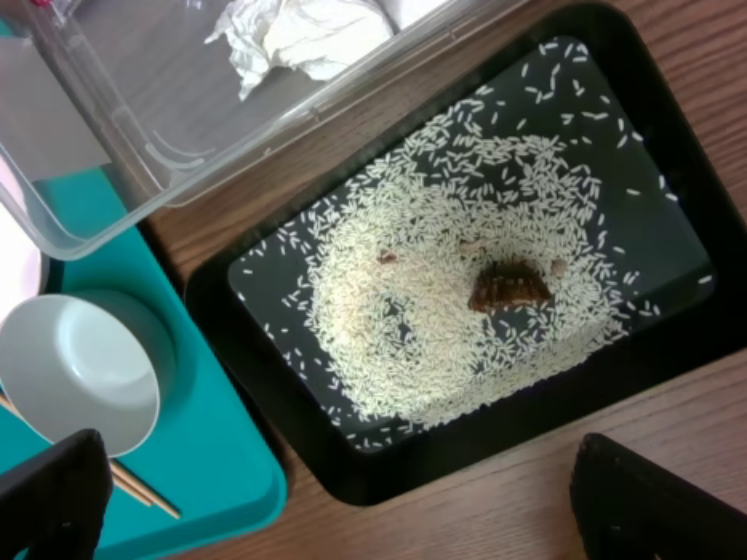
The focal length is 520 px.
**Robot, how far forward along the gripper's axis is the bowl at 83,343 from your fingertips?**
0.250 meters

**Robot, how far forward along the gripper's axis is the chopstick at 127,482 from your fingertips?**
0.235 meters

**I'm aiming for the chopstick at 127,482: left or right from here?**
Left

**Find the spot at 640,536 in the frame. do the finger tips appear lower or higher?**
Higher

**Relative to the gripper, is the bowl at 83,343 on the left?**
Yes

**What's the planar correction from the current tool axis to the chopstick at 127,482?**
Left by 0.172 meters; down by 0.258 meters

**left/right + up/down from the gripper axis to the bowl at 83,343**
Left by 0.188 meters; down by 0.136 meters

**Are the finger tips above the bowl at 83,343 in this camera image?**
No

